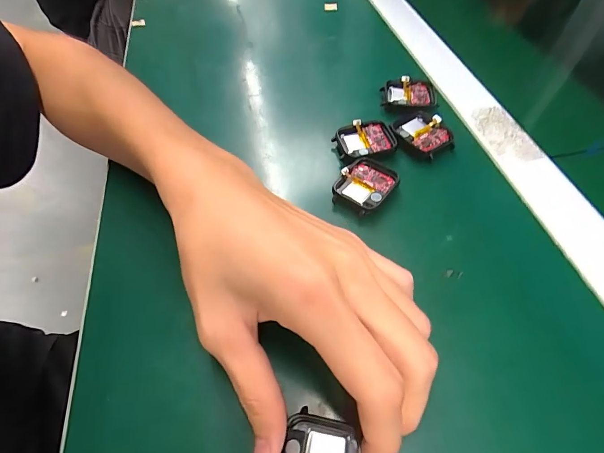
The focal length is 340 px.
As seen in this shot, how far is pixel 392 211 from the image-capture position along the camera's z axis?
232 millimetres

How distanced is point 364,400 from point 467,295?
0.110 metres

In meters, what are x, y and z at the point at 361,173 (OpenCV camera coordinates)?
(0.044, -0.039, 0.250)

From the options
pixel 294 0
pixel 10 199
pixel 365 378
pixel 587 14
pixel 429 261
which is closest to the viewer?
pixel 365 378

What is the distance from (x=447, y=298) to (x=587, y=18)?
70.9 centimetres

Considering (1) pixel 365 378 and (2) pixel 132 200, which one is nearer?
(1) pixel 365 378

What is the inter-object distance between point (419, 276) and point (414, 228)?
3.4 cm

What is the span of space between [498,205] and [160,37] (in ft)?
1.743

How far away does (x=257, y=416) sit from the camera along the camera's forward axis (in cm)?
15.0

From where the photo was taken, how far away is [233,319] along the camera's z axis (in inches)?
6.07

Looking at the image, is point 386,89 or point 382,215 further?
point 386,89

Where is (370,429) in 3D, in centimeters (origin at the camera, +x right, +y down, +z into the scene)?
(2.6, 7.7, 12.8)

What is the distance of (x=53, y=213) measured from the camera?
130.9 cm

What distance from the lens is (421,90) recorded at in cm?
30.2

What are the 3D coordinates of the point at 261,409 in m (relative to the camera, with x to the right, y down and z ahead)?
(-0.018, 0.081, 0.150)

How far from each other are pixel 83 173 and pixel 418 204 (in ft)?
4.796

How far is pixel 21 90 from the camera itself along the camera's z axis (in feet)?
0.826

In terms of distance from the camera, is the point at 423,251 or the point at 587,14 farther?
the point at 587,14

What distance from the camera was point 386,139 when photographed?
0.883 ft

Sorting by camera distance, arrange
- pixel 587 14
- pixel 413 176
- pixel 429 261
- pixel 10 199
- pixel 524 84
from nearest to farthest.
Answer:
1. pixel 429 261
2. pixel 413 176
3. pixel 587 14
4. pixel 524 84
5. pixel 10 199

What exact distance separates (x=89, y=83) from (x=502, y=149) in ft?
1.029

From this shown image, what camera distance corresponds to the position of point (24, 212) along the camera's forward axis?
1.273m

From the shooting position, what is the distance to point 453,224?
0.230 m
